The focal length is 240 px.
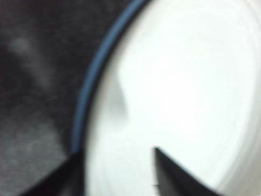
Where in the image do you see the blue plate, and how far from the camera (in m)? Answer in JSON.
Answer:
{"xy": [100, 69], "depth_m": 0.136}

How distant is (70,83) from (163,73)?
5.6 centimetres

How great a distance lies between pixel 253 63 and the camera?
0.652 ft

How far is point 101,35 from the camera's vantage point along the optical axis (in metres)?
0.140

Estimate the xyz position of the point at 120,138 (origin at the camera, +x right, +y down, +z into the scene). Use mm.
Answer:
(-6, 24, 146)

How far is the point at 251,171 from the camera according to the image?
0.740ft

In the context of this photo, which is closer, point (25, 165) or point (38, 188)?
point (38, 188)

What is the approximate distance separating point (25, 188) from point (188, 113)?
11.5cm

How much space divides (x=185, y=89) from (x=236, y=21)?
57mm

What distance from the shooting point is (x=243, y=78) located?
0.656 ft

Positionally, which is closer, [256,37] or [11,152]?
[11,152]

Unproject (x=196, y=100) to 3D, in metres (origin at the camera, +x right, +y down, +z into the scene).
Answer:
(0.046, 0.002, 0.176)

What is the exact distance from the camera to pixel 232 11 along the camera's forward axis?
16.3 centimetres

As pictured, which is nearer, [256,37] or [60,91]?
[60,91]

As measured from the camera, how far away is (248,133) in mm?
222

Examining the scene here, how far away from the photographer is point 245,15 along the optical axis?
0.559 feet

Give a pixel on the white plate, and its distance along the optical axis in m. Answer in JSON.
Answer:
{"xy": [198, 90], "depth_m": 0.174}

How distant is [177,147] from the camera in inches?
7.04

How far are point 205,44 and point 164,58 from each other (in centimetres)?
3.4
